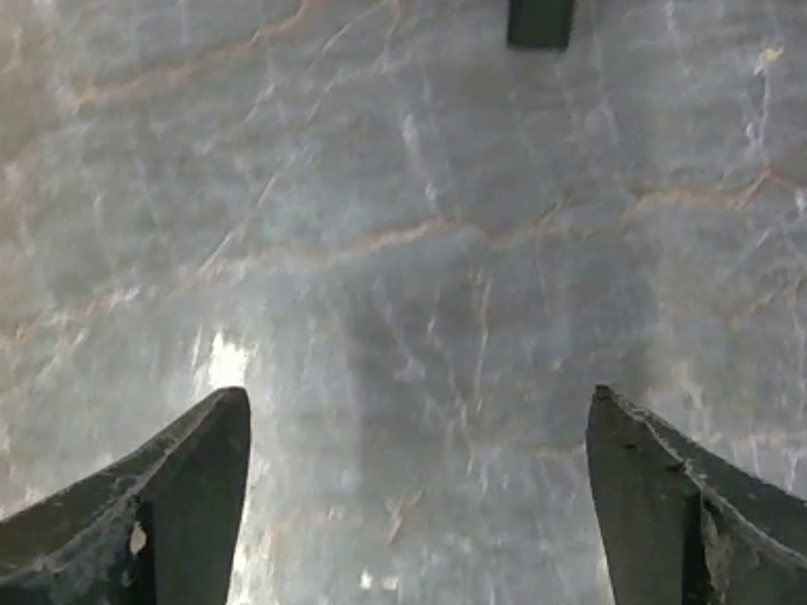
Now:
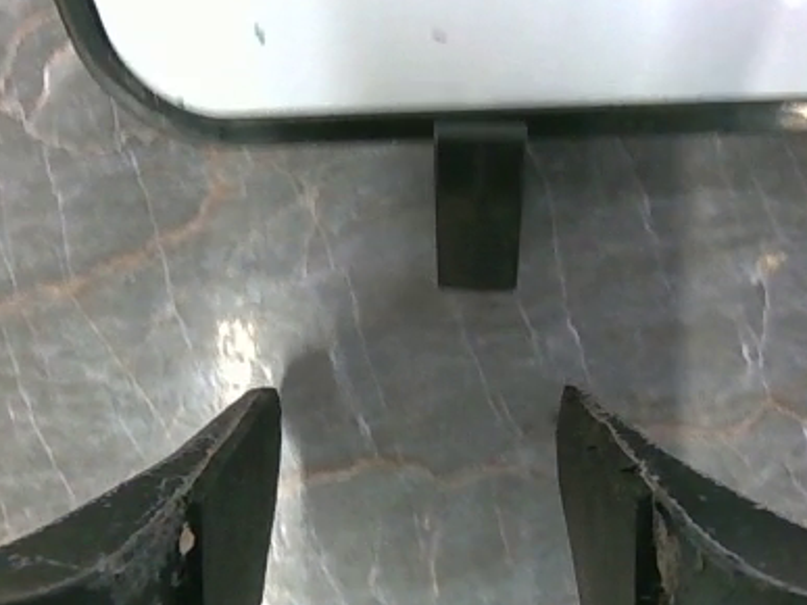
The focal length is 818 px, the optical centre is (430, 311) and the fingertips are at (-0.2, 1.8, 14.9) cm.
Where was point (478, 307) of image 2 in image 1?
[530, 90]
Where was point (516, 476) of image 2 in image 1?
[556, 236]
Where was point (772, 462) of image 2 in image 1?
[770, 225]
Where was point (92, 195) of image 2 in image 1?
out of view
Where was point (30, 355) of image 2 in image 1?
[146, 131]
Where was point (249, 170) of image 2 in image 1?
out of view
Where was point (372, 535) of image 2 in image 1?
[432, 289]
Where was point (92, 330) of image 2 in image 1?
[202, 110]
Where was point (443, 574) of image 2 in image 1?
[492, 323]
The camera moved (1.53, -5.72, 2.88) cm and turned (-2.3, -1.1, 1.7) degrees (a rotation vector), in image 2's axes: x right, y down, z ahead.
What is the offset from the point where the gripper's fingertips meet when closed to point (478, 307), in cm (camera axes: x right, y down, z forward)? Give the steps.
In image 1: (530, 90)
Lens distortion: small
Corrected for the turn = (530, 90) rotated by (2.3, 1.1, -1.7) degrees = (540, 51)
Disparity in y = 51 - 307 = -256 px
Pixels from centre = 51 - 311 = -260 px
Depth = (focal length * move down - pixels from centre * move ahead) / disparity = (818 * (-5.72) - (-260) * 2.88) / (-256) = (-4678.96 - (-748.8)) / (-256) = -3930.16 / (-256) = 15.4 cm
Right of the camera = (x - centre x) * depth / focal length = (478 - 430) * 15.4 / 818 = 0.9 cm
Down from the camera = (y - centre y) * depth / focal length = (307 - 311) * 15.4 / 818 = -0.1 cm
Offset = (right, down, depth) - fingertips = (0.9, -0.1, 15.4) - (-0.2, 1.8, 14.9) = (1.1, -1.9, 0.5) cm
Between the fingers? no
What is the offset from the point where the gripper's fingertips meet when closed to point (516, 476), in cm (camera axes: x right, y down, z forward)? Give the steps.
In image 1: (556, 236)
Lens distortion: small
Corrected for the turn = (556, 236) rotated by (2.3, 1.1, -1.7) degrees = (570, 198)
Disparity in y = 198 - 476 = -278 px
Pixels from centre = 198 - 311 = -113 px
Depth = (focal length * move down - pixels from centre * move ahead) / disparity = (818 * (-5.72) - (-113) * 2.88) / (-278) = (-4678.96 - (-325.44)) / (-278) = -4353.52 / (-278) = 15.7 cm
Right of the camera = (x - centre x) * depth / focal length = (516 - 430) * 15.7 / 818 = 1.7 cm
Down from the camera = (y - centre y) * depth / focal length = (476 - 311) * 15.7 / 818 = 3.2 cm
Offset = (right, down, depth) - fingertips = (1.7, 3.2, 15.7) - (-0.2, 1.8, 14.9) = (1.9, 1.4, 0.8) cm
Between the fingers? maybe
